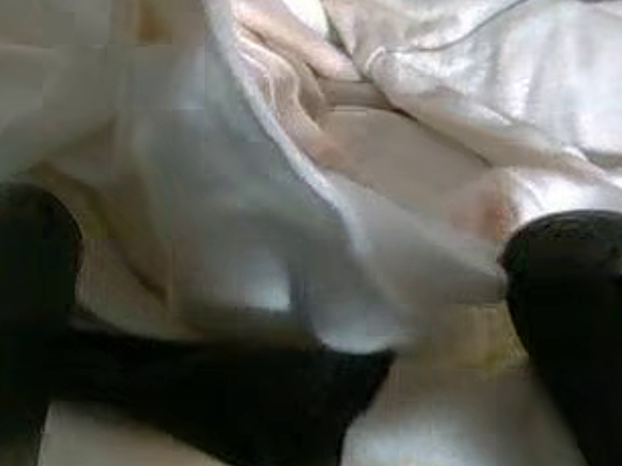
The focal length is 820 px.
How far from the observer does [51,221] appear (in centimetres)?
8.5

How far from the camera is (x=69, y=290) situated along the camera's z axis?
8.8cm

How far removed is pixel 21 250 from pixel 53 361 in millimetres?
13

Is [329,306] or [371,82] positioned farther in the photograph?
[371,82]

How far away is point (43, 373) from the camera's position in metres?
0.083

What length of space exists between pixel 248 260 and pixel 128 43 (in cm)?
3.1

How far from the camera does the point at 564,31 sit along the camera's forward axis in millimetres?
170

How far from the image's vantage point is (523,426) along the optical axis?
0.092m

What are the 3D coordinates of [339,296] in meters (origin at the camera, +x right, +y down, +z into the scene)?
(0.003, 0.007, 0.092)

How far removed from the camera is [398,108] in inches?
6.18

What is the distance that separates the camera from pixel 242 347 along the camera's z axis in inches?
3.77

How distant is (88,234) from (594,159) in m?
0.092

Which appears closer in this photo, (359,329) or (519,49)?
(359,329)

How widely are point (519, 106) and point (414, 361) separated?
0.080 m

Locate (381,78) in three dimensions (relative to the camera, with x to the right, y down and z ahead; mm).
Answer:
(14, -31, 162)

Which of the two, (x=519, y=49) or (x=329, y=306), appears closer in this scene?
(x=329, y=306)

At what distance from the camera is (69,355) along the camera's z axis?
96 millimetres

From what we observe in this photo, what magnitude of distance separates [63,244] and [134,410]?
0.91 inches

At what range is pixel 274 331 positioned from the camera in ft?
0.314

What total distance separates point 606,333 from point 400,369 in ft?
0.074

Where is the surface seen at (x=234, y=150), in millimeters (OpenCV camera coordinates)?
(-9, -9, 87)
